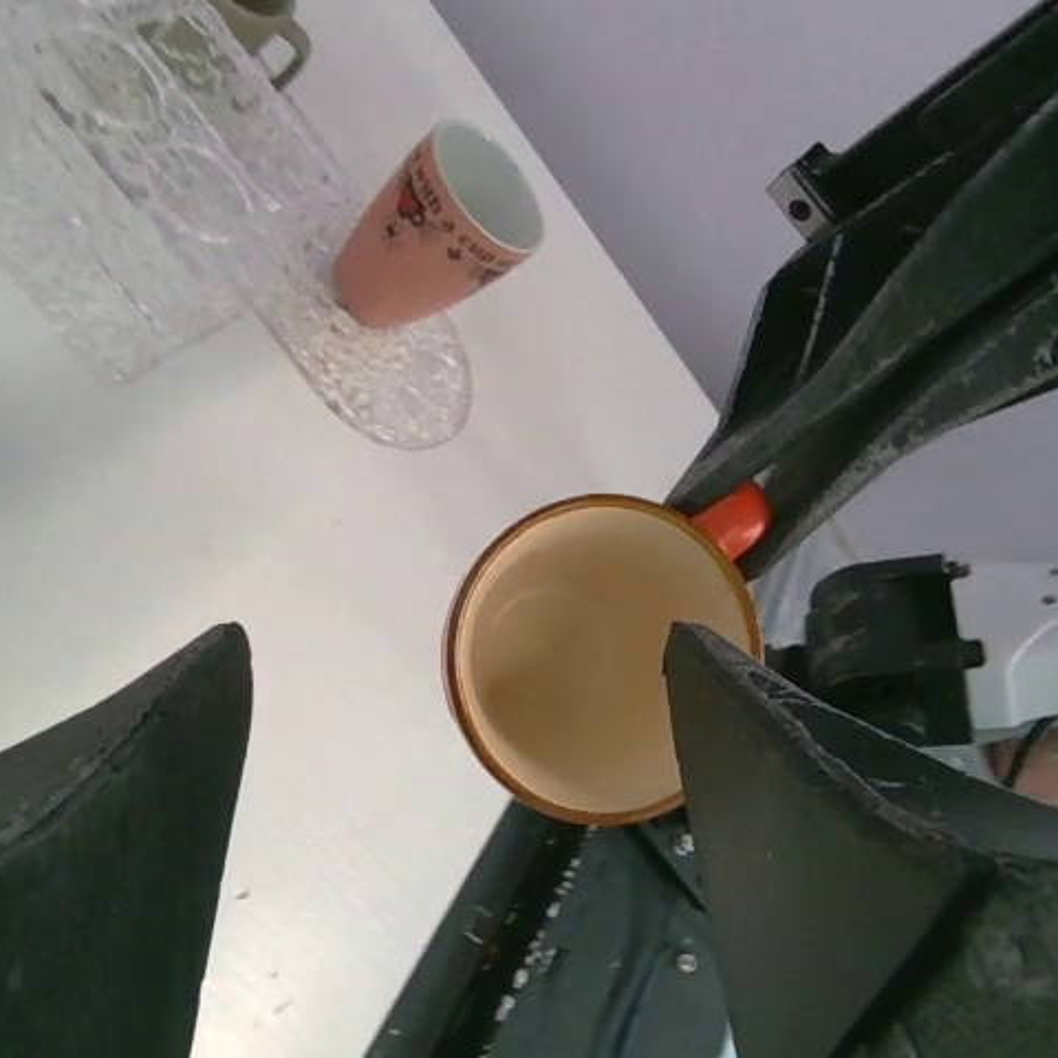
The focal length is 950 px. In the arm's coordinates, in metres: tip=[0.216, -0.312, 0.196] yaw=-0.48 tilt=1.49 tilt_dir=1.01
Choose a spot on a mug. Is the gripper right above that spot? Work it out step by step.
Mug: pixel (605, 567)
Where the gripper would land: (18, 865)
Gap right in the picture ≈ 0.042 m
Gap up in the picture ≈ 0.033 m
Picture right, in the arm's axes = (cos(yaw), sin(yaw)) = (cos(-0.48), sin(-0.48)) = (0.887, -0.462)
Picture up, in the arm's axes = (-sin(yaw), cos(yaw)) = (0.462, 0.887)
Move = gap right * picture right + gap up * picture up = 0.042 * (0.887, -0.462) + 0.033 * (0.462, 0.887) = (0.053, 0.010) m
New position = tip + move = (0.216, -0.312) + (0.053, 0.010) = (0.269, -0.302) m
Length of the move = sqrt(0.053^2 + 0.010^2) = 0.054 m
Lined up (within 0.02 m)? 0.054 >= 0.02, so no
